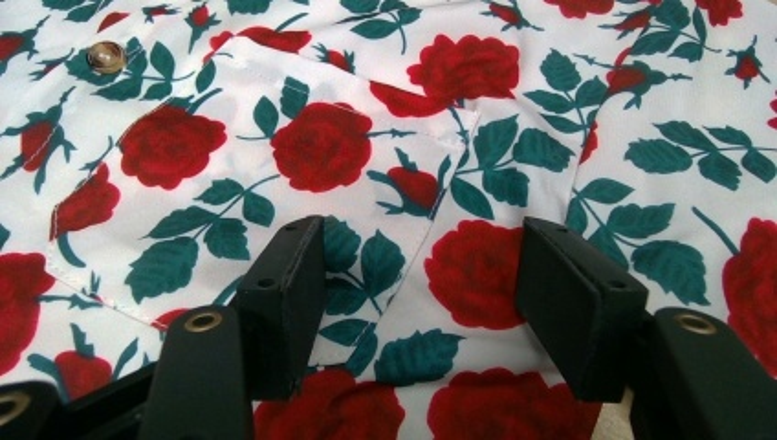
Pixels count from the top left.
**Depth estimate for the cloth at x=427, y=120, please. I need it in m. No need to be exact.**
0.13 metres

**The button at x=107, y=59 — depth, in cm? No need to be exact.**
14 centimetres

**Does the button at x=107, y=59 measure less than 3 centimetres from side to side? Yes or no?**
yes

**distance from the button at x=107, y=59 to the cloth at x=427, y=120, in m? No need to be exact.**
0.12 metres

